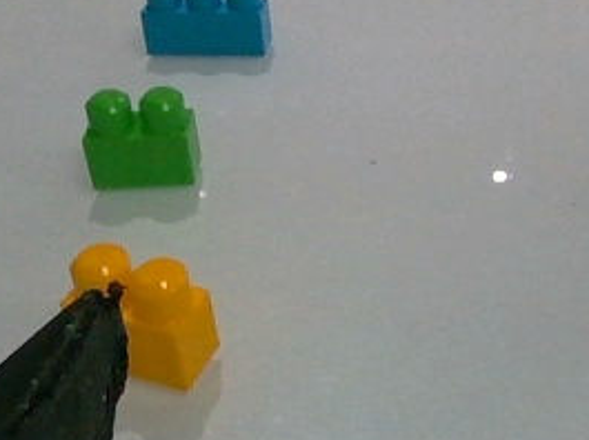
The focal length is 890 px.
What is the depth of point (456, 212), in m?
0.526
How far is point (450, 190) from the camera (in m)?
0.544
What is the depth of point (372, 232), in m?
0.512
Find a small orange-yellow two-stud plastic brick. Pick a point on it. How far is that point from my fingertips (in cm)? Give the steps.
Where the fingertips would meet: pixel (456, 276), depth ≈ 10.2 cm
Small orange-yellow two-stud plastic brick: pixel (170, 321), depth ≈ 39.7 cm
Ahead = object depth - fingertip depth = 39.7 - 10.2 = 29.5 cm
Right of the fingertips ≈ -10.3 cm
Down from the fingertips ≈ 8.3 cm
Distance = sqrt(ahead^2 + right^2 + down^2) = sqrt(29.5^2 + (-10.3)^2 + 8.3^2) = 32.3 cm
